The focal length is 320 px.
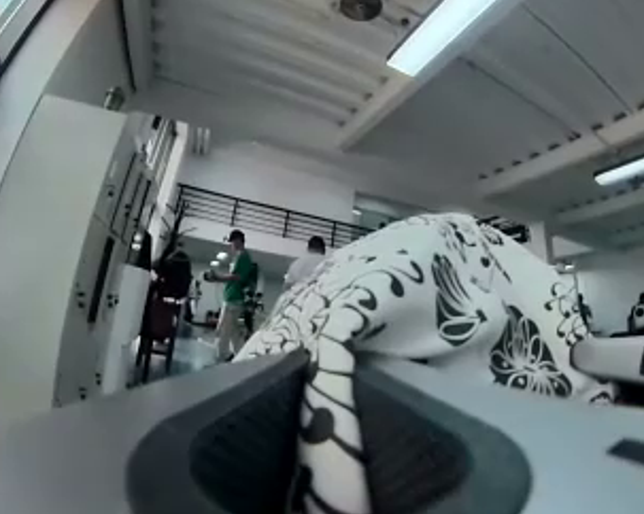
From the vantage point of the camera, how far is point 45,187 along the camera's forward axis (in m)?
0.996

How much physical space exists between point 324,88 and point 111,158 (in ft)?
5.726

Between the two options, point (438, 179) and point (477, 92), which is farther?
point (438, 179)

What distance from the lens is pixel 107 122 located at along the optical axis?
110.7 cm

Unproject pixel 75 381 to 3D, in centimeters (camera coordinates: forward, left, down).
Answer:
(117.3, 103.2, 56.7)

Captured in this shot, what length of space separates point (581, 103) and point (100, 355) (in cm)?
372.3

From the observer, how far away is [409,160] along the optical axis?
126.08 inches

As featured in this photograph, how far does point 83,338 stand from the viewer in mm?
1238

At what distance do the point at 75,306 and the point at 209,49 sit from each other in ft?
6.262

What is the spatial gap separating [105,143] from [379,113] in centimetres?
186.2

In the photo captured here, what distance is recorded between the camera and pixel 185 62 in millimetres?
2096

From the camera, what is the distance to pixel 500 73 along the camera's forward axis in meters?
1.863

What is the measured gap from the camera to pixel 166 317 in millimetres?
2656

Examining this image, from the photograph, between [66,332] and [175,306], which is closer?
[66,332]

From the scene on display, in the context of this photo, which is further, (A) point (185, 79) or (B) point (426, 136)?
(B) point (426, 136)

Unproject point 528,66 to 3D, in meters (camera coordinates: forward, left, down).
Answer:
(1.754, -1.447, -1.261)

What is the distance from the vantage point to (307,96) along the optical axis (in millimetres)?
2432
